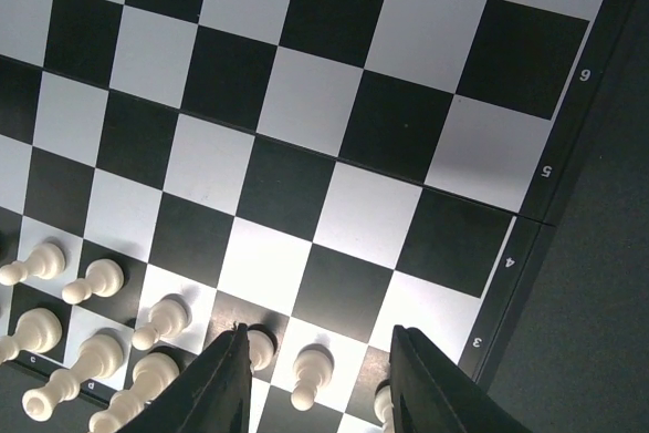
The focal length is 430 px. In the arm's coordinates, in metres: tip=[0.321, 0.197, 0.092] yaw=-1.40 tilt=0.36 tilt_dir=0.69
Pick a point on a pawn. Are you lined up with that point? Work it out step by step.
Pawn: pixel (44, 263)
Spot straight below the gripper: (351, 266)
Offset right in the image ≈ -0.127 m
Offset up in the image ≈ -0.003 m
Image right, in the arm's axes = (cos(yaw), sin(yaw)) = (cos(-1.40), sin(-1.40)) = (0.170, -0.985)
Image up, in the arm's axes = (-sin(yaw), cos(yaw)) = (0.985, 0.170)
Move = offset right × image right + offset up × image up = -0.127 × (0.170, -0.985) + (-0.003) × (0.985, 0.170) = (-0.025, 0.125) m
Target = tip + move = (0.321, 0.197) + (-0.025, 0.125) = (0.296, 0.322) m
Length of the move = √((-0.025)² + 0.125²) = 0.127 m
Lined up (within 0.02 m)? 0.127 ≥ 0.02, so no
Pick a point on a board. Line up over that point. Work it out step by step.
Board: pixel (310, 133)
Spot straight below the gripper: (351, 266)
Offset right in the image ≈ -0.015 m
Offset up in the image ≈ 0.048 m
Image right, in the arm's axes = (cos(yaw), sin(yaw)) = (cos(-1.40), sin(-1.40)) = (0.170, -0.985)
Image up, in the arm's axes = (-sin(yaw), cos(yaw)) = (0.985, 0.170)
Move = offset right × image right + offset up × image up = -0.015 × (0.170, -0.985) + 0.048 × (0.985, 0.170) = (0.045, 0.023) m
Target = tip + move = (0.321, 0.197) + (0.045, 0.023) = (0.366, 0.220) m
Length of the move = √(0.045² + 0.023²) = 0.051 m
Lined up to begin with (within 0.02 m)? 0.051 ≥ 0.02, so no
